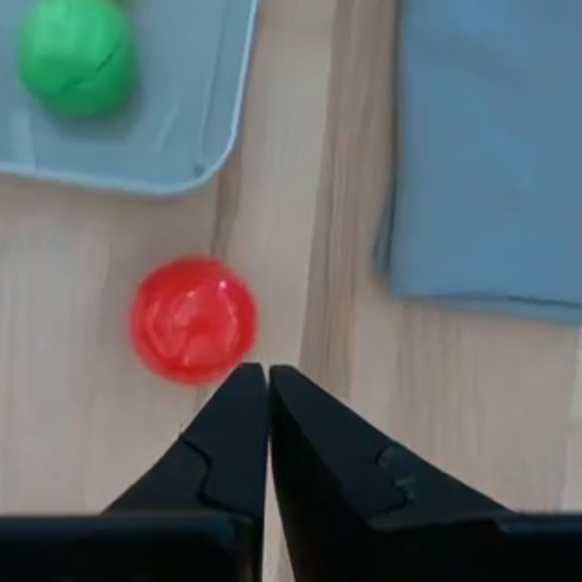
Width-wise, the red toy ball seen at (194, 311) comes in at 0.050 m.
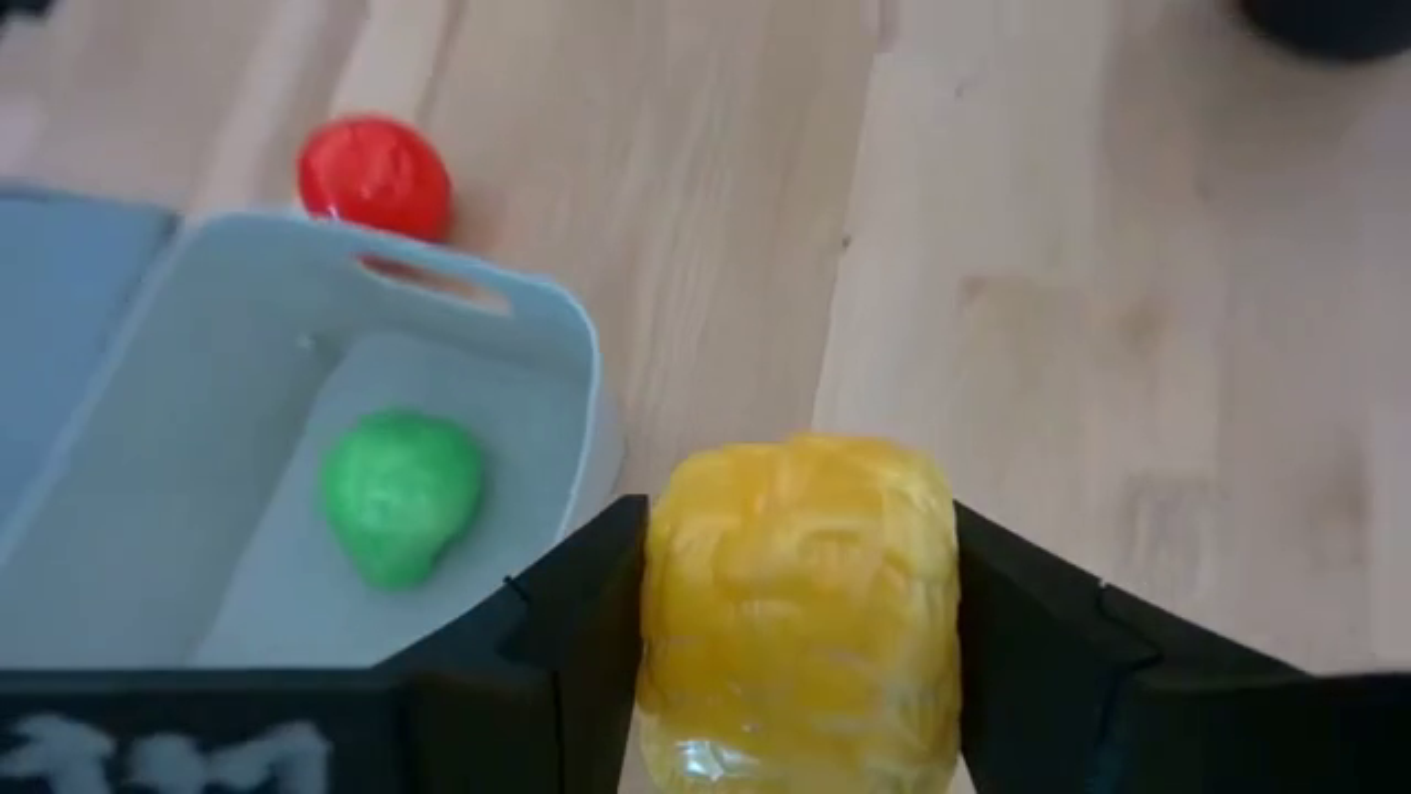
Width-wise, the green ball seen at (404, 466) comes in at 0.047 m.
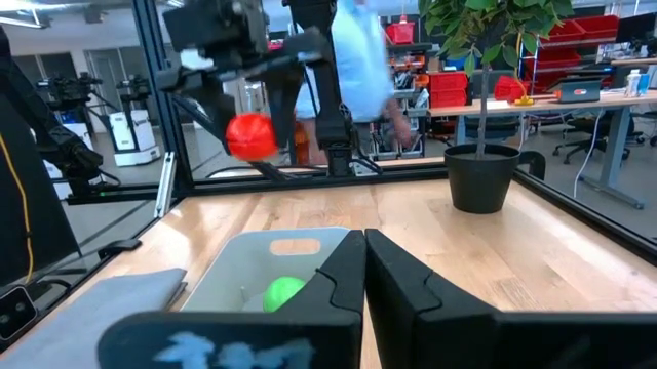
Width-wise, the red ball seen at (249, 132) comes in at 0.048 m.
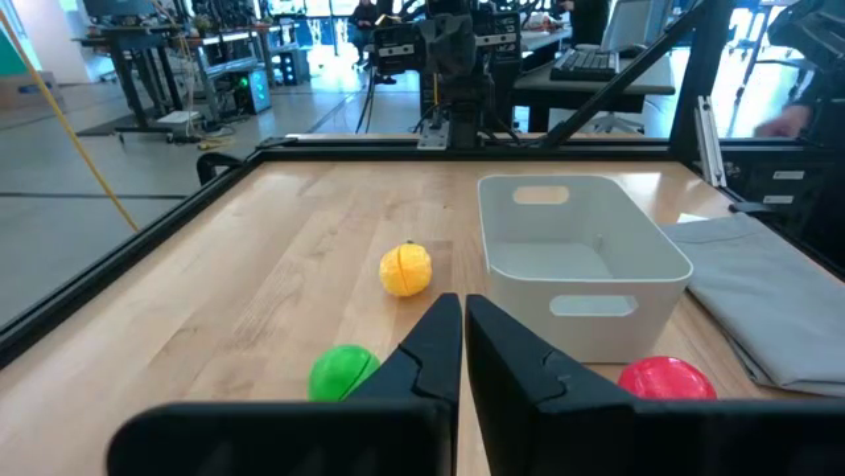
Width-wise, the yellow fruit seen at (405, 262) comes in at 0.046 m.
